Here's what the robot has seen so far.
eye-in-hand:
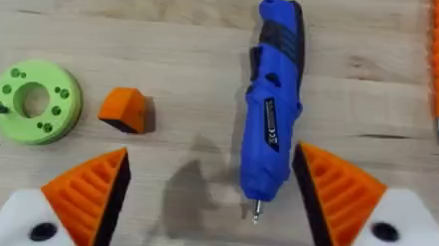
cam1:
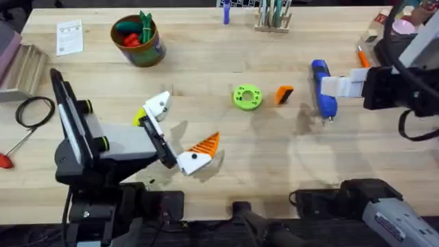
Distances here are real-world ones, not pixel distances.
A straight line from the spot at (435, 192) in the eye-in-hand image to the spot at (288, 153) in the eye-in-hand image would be 6 in long.
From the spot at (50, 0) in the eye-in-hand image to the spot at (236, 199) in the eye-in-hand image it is 12 in.
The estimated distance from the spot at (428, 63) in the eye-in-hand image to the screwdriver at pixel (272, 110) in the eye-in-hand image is 8 in.
